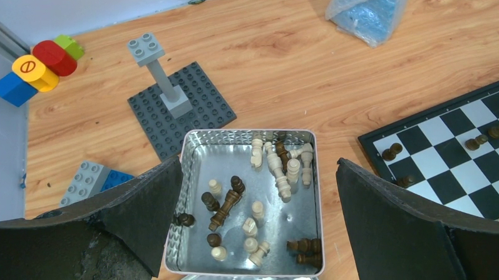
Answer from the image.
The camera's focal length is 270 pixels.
Going 400 mm along the direction the fingers point: short of the dark grey studded plate at (211, 115) still?
A) No
B) Yes
=> A)
how far is the silver tin at (216, 149) in front of gripper along the direction its pointing
A) 148 mm
B) 54 mm
C) 90 mm
=> A)
how far left or right do the fingers have to go to be in line with the silver tin at (216, 149)
A) left by 64 mm
B) right by 64 mm
=> A)
Determine the left-right offset of the dark grey studded plate at (211, 115) from the fingertips.
A) right by 75 mm
B) left by 75 mm
=> B)
